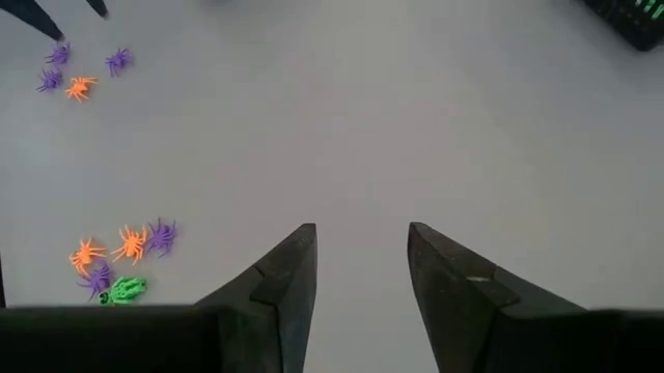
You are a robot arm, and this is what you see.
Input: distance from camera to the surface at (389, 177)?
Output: 23.6 cm
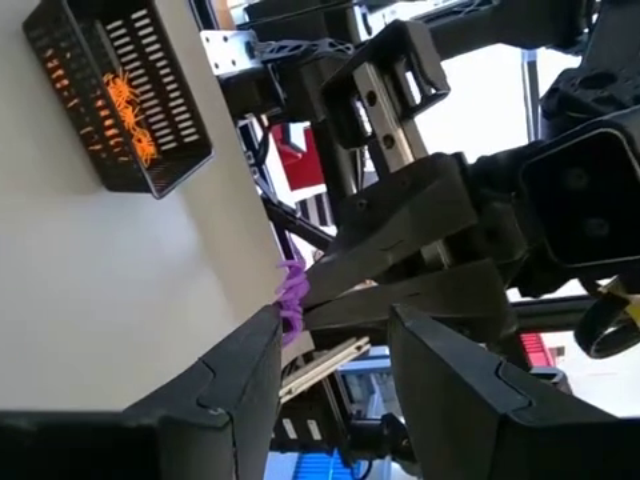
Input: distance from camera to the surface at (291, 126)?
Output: 248.8 cm
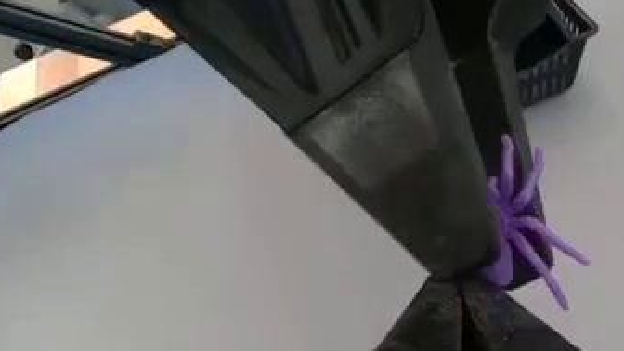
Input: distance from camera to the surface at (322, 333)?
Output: 34.6 cm
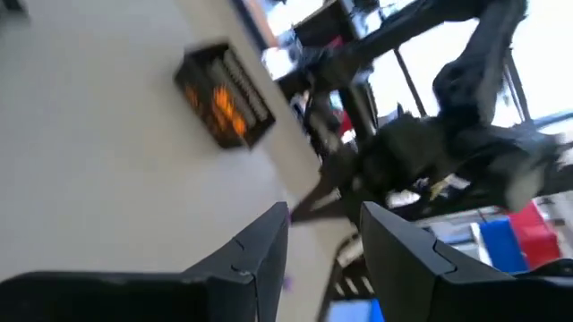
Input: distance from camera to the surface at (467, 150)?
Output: 27.4 cm
